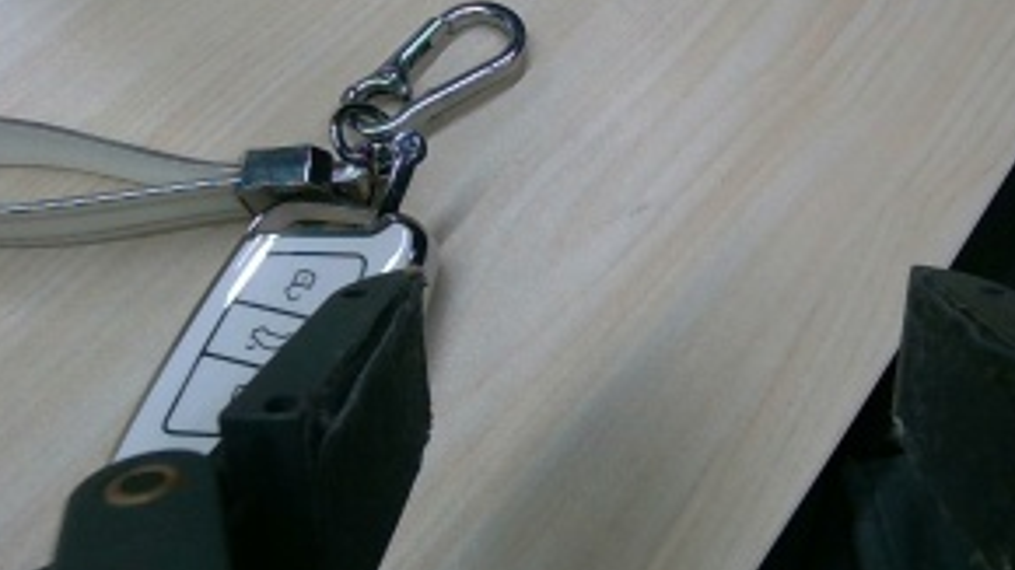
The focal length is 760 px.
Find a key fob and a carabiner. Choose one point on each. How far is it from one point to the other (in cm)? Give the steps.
Key fob: at (320, 246), depth ≈ 13.7 cm
Carabiner: at (386, 82), depth ≈ 16.3 cm
Difference across the image ≈ 3.6 cm
Depth difference = 16.3 − 13.7 = 2.6 cm
Total distance = √(difference across the image² + depth difference²) = √(3.6² + 2.6²) = 4.4 cm
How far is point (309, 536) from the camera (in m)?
0.068
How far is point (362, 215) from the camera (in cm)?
14.7
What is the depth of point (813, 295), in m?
0.153
